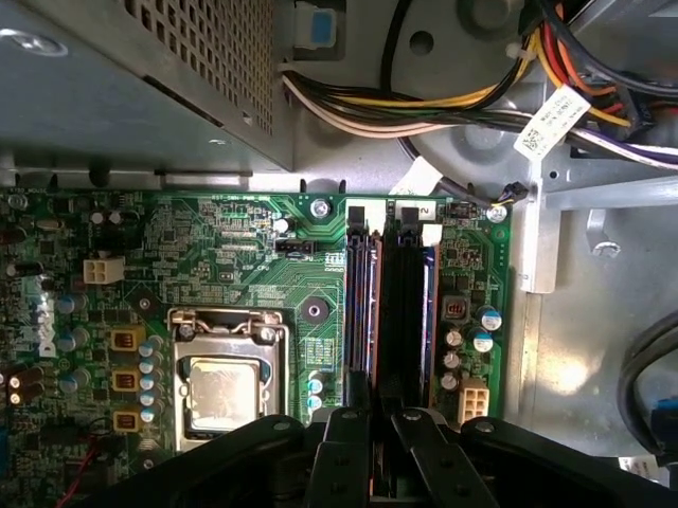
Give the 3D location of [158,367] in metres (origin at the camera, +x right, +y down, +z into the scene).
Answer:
(-0.079, 0.048, 0.182)

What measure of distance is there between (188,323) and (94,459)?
3.20 inches

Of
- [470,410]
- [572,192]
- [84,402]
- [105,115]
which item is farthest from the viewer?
[84,402]

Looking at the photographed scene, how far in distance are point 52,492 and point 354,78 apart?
23.4 centimetres

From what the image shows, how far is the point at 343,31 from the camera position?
6.91 inches

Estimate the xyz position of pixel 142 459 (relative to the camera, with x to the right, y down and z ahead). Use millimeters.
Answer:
(-91, 92, 190)

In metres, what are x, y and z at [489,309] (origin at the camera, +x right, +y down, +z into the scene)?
(0.061, 0.021, 0.168)

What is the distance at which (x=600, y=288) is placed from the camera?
18.7 centimetres

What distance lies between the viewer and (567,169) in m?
0.171

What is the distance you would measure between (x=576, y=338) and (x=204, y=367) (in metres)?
0.167

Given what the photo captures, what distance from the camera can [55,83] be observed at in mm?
61

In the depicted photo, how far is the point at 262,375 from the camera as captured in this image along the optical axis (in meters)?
0.179

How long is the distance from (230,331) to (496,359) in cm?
11.3

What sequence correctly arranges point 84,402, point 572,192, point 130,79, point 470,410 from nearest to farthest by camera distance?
point 130,79
point 572,192
point 470,410
point 84,402

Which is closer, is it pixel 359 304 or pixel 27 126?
pixel 27 126

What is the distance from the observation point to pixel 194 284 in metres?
0.181

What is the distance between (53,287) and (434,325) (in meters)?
0.165

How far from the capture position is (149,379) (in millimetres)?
180

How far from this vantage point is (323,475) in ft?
0.269

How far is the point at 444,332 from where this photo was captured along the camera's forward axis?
0.170 meters

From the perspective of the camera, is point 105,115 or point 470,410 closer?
point 105,115

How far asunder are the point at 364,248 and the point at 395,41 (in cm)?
9.0

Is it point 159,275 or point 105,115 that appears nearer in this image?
point 105,115
